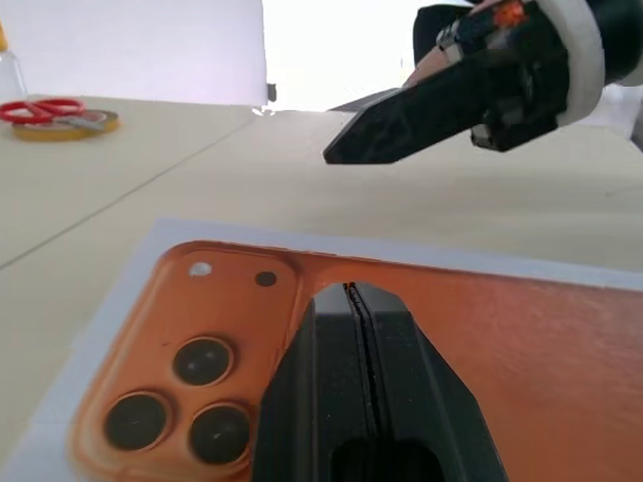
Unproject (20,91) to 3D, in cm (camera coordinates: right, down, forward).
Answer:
(-37.1, -18.4, 55.9)

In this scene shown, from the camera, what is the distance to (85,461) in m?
0.127

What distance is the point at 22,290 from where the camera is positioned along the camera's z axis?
0.707ft

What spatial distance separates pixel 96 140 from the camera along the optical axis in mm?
464

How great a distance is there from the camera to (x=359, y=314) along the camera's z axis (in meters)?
0.078

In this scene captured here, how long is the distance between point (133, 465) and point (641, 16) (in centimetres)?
24.8

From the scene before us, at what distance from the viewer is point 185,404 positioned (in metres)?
0.138

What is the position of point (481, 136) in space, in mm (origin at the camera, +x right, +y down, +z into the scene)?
(74, -48, 219)

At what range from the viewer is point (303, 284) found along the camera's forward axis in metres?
0.177

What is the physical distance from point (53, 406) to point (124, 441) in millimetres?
35

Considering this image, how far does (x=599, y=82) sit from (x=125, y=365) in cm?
21.5

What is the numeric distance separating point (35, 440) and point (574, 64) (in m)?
0.239

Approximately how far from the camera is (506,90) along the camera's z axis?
7.93 inches

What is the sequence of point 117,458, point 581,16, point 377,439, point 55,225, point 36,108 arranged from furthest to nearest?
1. point 36,108
2. point 55,225
3. point 581,16
4. point 117,458
5. point 377,439

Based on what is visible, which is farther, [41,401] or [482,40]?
[482,40]

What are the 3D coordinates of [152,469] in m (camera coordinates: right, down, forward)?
(-0.047, 0.063, 0.123)

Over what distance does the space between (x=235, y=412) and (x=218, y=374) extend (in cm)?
1.6

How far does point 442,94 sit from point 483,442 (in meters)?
0.167

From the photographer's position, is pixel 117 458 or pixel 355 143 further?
pixel 355 143

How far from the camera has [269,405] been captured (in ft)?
0.210

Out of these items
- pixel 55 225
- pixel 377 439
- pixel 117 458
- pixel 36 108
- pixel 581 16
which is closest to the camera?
pixel 377 439

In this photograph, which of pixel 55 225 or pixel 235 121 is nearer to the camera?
pixel 55 225

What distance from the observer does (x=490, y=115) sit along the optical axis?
0.669 ft
